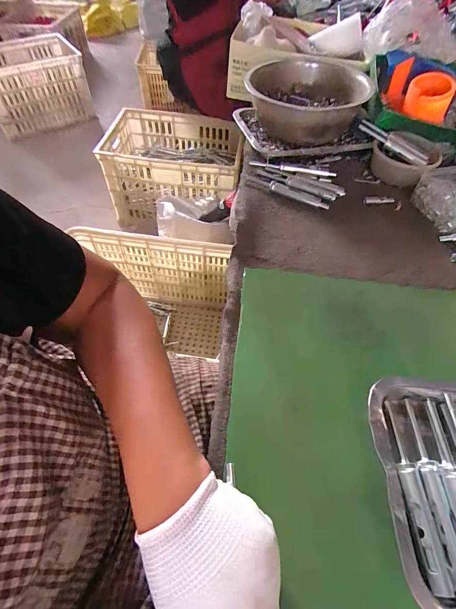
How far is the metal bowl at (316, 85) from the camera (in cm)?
59.0
